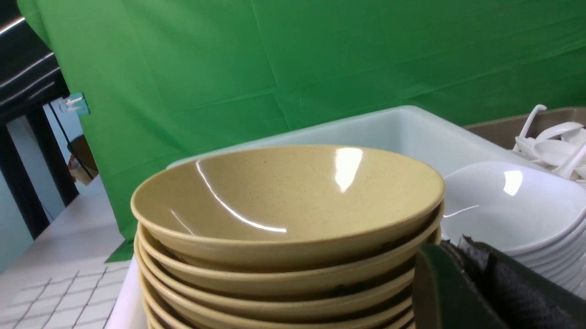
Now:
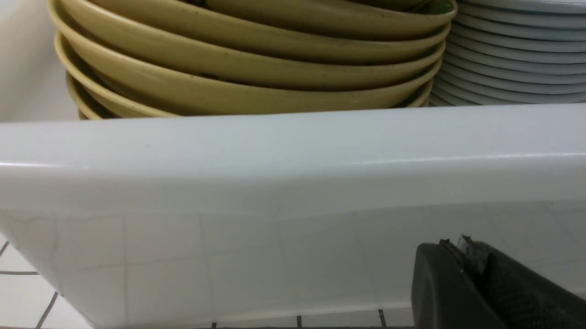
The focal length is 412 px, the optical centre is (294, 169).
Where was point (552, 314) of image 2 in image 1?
on the gripper
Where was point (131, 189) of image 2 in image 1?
out of view
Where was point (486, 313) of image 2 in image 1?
on the gripper
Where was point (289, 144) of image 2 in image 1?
out of view
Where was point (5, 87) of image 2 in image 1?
out of view
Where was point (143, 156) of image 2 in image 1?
out of view
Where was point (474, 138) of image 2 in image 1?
out of view
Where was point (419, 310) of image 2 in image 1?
on the gripper
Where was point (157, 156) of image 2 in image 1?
out of view
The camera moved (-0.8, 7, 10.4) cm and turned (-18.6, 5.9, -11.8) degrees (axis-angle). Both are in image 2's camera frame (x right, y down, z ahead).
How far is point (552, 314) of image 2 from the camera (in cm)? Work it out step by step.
Same point in image 1: it moves with the camera, so can't triangulate
Depth ≈ 8.0 cm
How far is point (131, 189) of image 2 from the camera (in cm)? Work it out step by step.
Same point in image 1: out of view, so can't triangulate
Depth ≈ 14.2 cm
